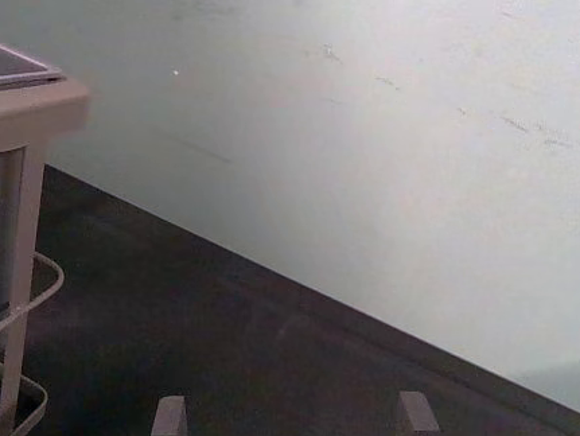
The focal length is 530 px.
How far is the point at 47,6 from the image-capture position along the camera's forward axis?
71.8 cm

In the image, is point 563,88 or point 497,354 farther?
point 497,354

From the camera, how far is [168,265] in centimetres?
39.0

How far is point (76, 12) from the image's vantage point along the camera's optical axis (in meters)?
0.710

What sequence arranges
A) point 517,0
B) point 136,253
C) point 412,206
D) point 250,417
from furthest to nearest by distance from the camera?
point 412,206, point 517,0, point 136,253, point 250,417

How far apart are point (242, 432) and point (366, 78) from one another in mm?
474

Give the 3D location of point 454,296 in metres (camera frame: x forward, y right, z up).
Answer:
(0.720, 0.217, -0.105)

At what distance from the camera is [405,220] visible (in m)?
0.698

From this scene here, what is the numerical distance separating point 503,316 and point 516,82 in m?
0.302

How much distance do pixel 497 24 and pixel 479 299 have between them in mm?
341

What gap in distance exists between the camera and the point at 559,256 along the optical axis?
66.2cm

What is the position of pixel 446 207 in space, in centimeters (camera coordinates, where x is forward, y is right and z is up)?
(67.8, 19.5, 1.3)

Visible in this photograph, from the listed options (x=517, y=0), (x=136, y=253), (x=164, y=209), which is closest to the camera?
(x=136, y=253)

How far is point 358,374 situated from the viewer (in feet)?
1.169

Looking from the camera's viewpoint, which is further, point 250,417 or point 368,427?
point 368,427

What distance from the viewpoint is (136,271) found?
1.215 ft

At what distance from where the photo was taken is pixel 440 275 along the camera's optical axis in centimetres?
71.3

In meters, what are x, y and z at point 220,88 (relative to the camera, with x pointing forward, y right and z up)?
(0.697, -0.093, 0.172)

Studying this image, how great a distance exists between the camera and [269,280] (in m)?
0.415

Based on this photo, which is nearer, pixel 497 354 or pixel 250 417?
pixel 250 417

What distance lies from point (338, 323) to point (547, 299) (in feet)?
1.341

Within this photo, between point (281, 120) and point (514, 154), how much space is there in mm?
283

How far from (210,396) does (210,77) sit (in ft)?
1.621
